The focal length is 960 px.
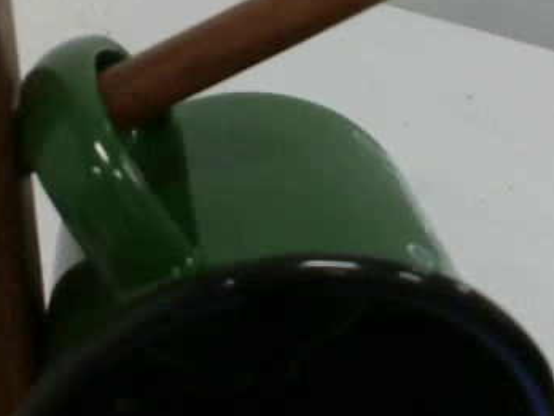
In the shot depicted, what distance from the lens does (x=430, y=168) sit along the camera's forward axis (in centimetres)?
40.0

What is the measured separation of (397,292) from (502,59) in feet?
1.178

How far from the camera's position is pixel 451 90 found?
0.450m

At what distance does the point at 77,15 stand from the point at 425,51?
0.172 m

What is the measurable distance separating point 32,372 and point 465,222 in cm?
23.7

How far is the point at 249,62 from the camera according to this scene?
0.144 metres

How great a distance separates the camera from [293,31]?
0.465 feet

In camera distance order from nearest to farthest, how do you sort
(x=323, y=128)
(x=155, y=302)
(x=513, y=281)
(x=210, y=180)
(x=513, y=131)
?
(x=155, y=302), (x=210, y=180), (x=323, y=128), (x=513, y=281), (x=513, y=131)

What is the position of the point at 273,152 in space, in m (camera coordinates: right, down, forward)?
(-0.001, -0.010, 0.169)

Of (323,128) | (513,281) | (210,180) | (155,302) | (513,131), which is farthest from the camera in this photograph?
(513,131)

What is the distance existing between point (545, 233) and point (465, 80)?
0.365 feet

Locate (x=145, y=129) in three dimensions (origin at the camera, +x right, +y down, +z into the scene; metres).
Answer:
(-0.022, -0.013, 0.163)

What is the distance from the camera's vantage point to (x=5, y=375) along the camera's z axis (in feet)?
0.549

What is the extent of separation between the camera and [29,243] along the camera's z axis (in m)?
0.159

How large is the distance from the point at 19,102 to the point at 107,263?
0.089ft

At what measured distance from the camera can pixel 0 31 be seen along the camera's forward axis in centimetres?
13.1

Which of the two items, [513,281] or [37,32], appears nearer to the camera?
[513,281]

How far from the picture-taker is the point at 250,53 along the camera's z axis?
0.469 feet

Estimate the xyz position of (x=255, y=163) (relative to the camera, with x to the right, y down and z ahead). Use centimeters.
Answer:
(-0.4, -0.8, 16.5)

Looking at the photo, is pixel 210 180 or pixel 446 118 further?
pixel 446 118

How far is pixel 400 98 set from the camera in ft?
1.446

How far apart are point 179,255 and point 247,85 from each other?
30.8 centimetres
